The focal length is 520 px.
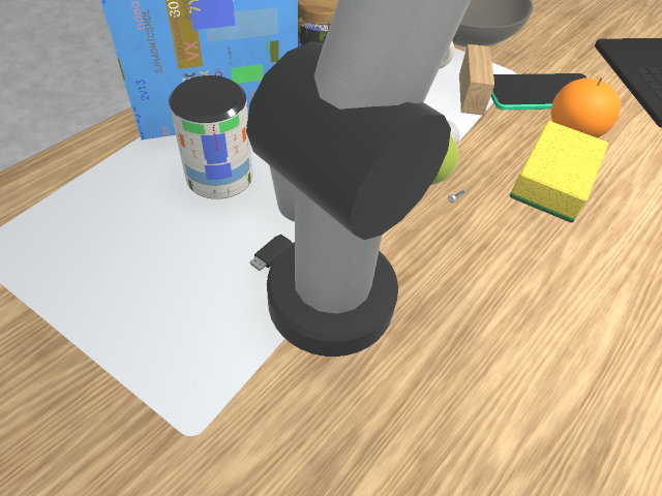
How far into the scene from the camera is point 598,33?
2.768 ft

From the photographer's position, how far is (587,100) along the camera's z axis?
0.613 meters

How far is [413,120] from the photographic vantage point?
0.942 feet

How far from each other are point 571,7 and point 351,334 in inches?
30.66

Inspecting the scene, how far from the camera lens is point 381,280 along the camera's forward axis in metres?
0.468

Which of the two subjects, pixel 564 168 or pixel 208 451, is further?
pixel 564 168

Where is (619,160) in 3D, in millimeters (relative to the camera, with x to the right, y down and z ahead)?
(358, -108, 646)

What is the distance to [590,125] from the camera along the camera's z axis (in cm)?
62.0

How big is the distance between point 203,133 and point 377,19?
0.874ft

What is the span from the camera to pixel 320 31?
59.5cm

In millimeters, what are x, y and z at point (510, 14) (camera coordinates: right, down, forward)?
(281, -365, 814)

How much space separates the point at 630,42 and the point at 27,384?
915 millimetres

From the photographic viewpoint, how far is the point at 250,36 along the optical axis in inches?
22.14

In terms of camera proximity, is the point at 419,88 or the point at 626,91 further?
the point at 626,91

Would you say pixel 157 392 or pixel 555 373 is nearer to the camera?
pixel 157 392

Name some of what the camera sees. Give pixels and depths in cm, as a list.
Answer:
- plug [269, 252]: 51.3 cm
- block [476, 80]: 65.5 cm
- can [212, 135]: 49.6 cm
- sponge [560, 172]: 57.0 cm

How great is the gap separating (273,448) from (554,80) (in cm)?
62.9

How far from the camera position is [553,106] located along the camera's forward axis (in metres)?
0.648
